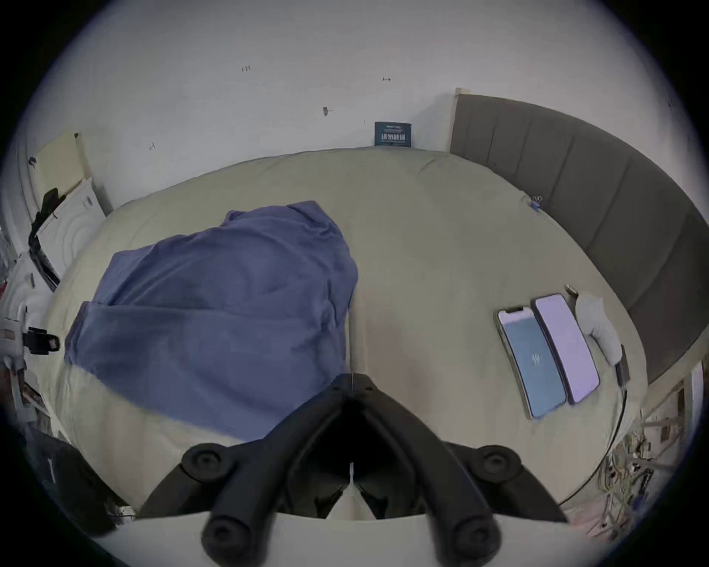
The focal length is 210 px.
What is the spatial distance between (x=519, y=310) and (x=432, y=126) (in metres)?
1.002

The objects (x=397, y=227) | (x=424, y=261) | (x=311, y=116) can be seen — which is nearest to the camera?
(x=424, y=261)

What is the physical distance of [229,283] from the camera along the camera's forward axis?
218 millimetres

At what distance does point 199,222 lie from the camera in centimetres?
39.1

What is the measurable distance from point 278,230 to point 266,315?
0.372 ft

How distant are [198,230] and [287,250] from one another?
0.985ft

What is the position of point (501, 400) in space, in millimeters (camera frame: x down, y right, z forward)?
(118, 149, 156)

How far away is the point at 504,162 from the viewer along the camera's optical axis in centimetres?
47.1

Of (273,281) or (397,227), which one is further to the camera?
(397,227)

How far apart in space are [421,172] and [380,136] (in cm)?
49.5

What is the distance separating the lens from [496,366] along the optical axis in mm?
181

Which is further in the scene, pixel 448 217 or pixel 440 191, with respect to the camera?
pixel 440 191

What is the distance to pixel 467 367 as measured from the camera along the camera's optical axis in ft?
0.603

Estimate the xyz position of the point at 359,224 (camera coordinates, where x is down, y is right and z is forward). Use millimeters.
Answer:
(-99, 9, 341)

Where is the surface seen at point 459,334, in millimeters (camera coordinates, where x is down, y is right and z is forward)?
(56, 116, 209)

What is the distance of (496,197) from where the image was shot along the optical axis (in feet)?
1.318

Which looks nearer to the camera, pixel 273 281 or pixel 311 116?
pixel 273 281

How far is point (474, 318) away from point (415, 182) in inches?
14.94

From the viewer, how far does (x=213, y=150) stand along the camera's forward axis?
0.746m

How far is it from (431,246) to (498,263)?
11.1 cm

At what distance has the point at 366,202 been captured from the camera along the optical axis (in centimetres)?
39.8

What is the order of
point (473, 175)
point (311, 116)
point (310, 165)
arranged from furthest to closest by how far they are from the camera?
1. point (311, 116)
2. point (310, 165)
3. point (473, 175)

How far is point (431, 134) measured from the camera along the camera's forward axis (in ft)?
2.697
